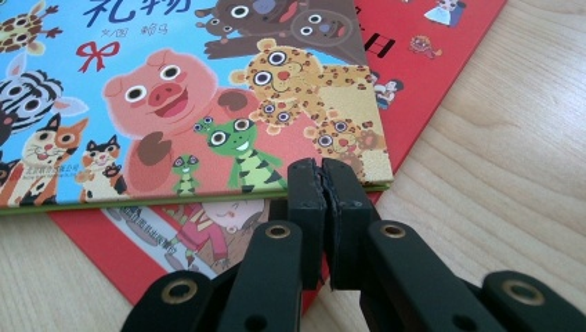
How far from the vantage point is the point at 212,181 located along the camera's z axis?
10.4 centimetres

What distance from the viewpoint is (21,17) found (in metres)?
0.168

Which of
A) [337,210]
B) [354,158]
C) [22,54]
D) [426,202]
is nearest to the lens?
[337,210]

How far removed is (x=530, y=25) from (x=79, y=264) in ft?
0.835

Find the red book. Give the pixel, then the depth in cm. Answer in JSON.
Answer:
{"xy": [441, 62], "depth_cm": 14.4}

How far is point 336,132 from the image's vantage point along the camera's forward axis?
4.15 inches

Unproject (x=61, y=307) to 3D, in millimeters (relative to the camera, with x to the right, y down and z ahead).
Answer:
(-88, 54, 114)

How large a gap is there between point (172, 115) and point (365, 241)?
0.285ft

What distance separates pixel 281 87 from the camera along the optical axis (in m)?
0.120

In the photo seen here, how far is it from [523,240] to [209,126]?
0.415 ft

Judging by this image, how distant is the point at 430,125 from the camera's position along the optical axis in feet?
0.464

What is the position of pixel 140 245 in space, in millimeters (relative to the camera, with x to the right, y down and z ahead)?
(-57, 30, 112)

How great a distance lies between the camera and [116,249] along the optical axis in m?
0.112

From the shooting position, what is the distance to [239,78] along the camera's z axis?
0.126 m

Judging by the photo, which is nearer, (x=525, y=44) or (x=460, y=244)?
(x=460, y=244)

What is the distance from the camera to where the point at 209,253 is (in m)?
0.109

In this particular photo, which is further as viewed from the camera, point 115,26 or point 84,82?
point 115,26

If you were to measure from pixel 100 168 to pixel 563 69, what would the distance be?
22.2 centimetres
